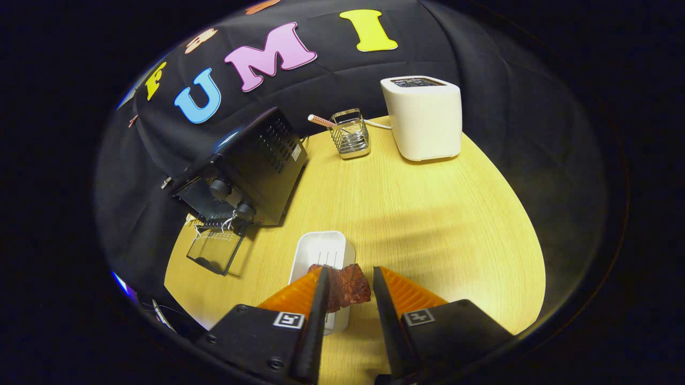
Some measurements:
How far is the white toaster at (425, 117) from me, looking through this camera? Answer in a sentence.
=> The white toaster at (425, 117) appears at a camera distance of 23.2 centimetres.
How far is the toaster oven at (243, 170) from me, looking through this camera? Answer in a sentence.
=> The toaster oven at (243, 170) appears at a camera distance of 24.3 centimetres.
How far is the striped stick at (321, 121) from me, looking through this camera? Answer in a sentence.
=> The striped stick at (321, 121) appears at a camera distance of 31.9 centimetres.
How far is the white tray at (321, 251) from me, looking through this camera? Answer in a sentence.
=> The white tray at (321, 251) appears at a camera distance of 23.9 centimetres.
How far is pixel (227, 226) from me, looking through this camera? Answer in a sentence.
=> Pixel (227, 226) appears at a camera distance of 30.1 centimetres.
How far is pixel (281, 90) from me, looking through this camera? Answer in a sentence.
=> Pixel (281, 90) appears at a camera distance of 54.3 centimetres.
